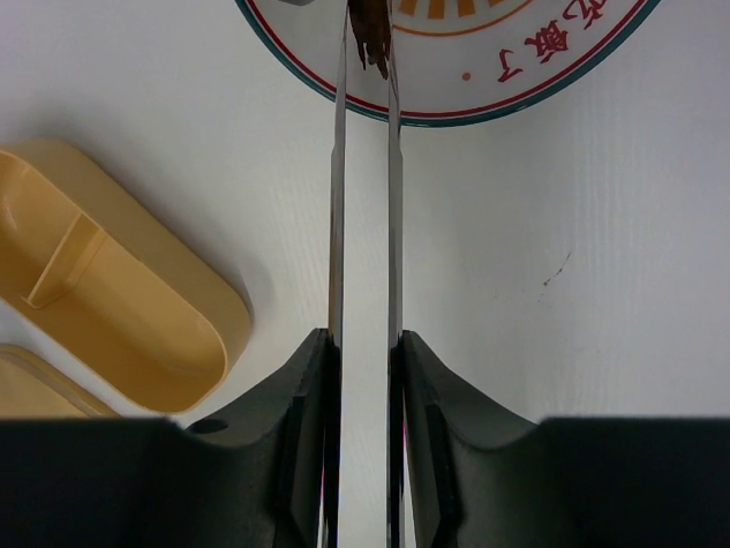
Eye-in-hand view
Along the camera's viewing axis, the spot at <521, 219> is 23.9 cm out.
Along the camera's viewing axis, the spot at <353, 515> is 37.6 cm out.
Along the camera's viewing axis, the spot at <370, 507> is 36.7 cm out.
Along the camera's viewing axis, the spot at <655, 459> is 3.2 cm out.
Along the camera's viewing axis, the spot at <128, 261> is 30.1 cm out.
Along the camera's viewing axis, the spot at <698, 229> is 22.3 cm out.
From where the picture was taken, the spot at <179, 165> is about 26.5 cm away.
